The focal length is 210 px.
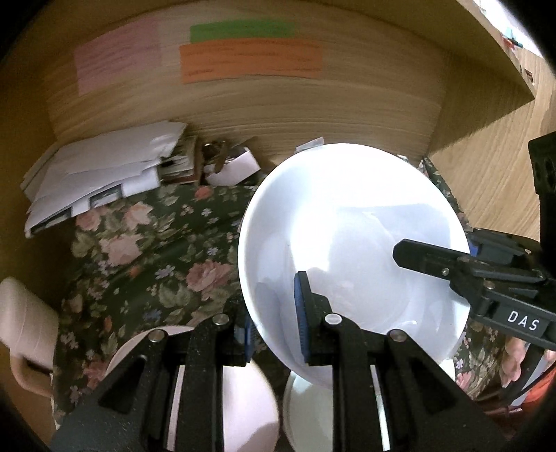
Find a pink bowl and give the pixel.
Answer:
[243, 400]

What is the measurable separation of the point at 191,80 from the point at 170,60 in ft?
0.153

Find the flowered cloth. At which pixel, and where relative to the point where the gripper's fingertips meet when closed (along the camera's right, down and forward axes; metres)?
(146, 243), offset (-0.156, -0.014, 0.090)

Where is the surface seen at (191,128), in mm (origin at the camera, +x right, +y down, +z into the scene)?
(-127, -146, 277)

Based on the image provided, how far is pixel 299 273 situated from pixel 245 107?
26.6 cm

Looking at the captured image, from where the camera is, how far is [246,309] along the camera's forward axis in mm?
84

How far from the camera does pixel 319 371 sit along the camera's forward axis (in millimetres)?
80

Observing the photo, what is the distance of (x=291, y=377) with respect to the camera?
154mm

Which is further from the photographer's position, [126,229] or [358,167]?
[126,229]

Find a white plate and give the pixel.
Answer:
(351,243)

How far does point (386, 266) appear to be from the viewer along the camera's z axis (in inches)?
5.28

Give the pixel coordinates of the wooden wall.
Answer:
(313, 111)

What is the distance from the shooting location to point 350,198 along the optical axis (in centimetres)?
14.4

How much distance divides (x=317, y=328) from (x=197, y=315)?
0.190 metres

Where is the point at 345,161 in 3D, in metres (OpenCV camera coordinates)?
(0.045, -0.042, 0.130)

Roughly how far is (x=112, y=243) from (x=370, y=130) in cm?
44.7

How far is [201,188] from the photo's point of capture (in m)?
0.227

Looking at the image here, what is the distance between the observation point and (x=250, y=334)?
0.073 meters

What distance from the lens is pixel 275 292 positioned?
0.115 metres

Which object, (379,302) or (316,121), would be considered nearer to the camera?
(379,302)

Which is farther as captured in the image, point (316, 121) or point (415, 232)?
point (316, 121)
